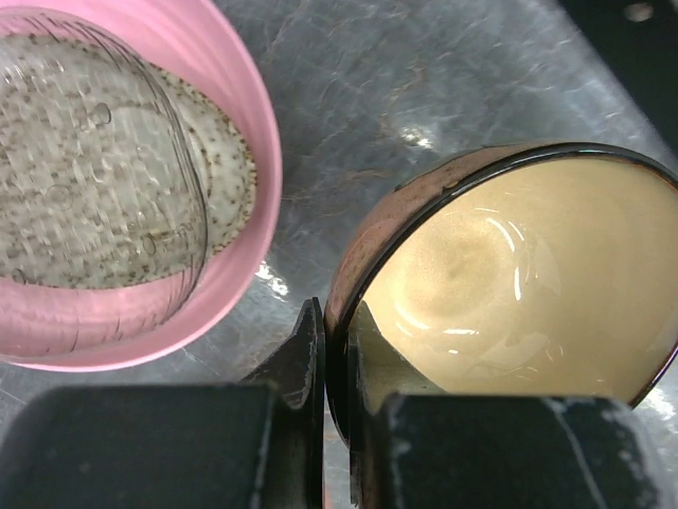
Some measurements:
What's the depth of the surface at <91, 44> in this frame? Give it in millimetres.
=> The surface at <91, 44> sits about 180 millimetres away.
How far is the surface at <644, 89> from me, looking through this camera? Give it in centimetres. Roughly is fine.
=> Estimated at 19 centimetres.
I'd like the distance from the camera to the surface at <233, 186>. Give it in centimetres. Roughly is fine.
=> Close to 21 centimetres.
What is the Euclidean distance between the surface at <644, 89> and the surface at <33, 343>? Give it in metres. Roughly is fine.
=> About 0.32 metres.
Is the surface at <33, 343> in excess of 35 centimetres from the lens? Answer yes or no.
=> No
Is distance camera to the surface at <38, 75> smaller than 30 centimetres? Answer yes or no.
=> Yes
